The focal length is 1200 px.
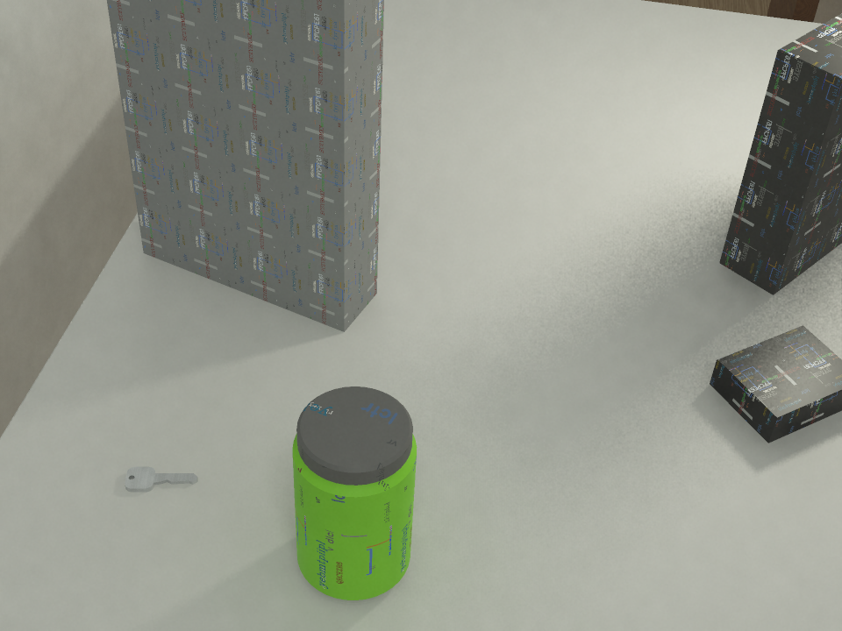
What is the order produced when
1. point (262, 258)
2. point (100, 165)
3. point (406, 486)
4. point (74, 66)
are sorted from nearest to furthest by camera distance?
1. point (406, 486)
2. point (262, 258)
3. point (74, 66)
4. point (100, 165)

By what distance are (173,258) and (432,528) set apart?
1.118 feet

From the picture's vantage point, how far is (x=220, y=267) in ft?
3.206

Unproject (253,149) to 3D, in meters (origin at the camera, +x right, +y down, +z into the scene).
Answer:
(-0.122, -0.121, 0.877)

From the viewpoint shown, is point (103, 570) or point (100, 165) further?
point (100, 165)

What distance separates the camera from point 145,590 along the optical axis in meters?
0.769

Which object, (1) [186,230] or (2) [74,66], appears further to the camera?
(2) [74,66]

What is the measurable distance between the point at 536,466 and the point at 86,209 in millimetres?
642

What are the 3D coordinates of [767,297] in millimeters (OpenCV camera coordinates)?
(290, -15, 1008)

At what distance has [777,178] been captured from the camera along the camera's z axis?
3.120ft

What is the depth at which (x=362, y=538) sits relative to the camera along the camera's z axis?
721 millimetres

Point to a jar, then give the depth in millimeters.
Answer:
(353, 492), 694 millimeters

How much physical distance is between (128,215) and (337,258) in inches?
22.43

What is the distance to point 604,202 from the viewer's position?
1.097 metres

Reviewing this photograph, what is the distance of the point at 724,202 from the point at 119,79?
1.799 feet

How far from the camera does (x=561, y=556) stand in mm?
803

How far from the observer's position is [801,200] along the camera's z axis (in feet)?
3.096

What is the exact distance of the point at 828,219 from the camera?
39.65 inches

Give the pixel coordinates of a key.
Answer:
[151, 478]
